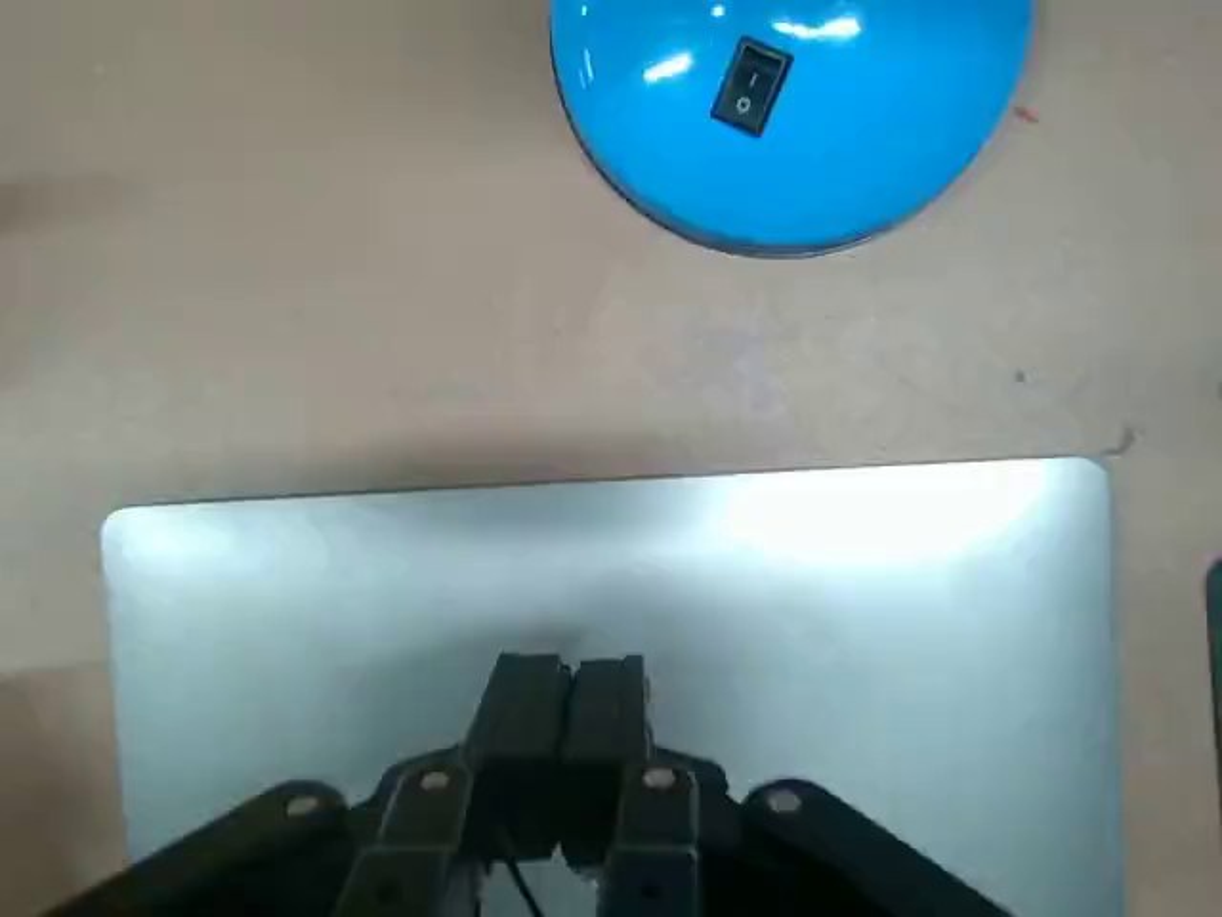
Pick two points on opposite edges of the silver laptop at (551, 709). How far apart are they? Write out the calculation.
Actual size ≈ 30.9 cm
Opposite edges: (118, 728), (1116, 686)
Size in pixels = √((1116 - 118)² + (728 - 686)²) = 999 px
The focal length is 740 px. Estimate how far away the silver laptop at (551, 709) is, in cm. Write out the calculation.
Depth = focal length · actual size / size in pixels = 740 · 30.9 / 999 = 22.9 cm
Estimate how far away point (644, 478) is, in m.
0.226
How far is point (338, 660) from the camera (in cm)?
22.8
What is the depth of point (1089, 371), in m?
0.221
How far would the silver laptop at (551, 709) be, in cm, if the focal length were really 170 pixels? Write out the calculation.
Depth = focal length · actual size / size in pixels = 170 · 30.9 / 999 = 5.3 cm
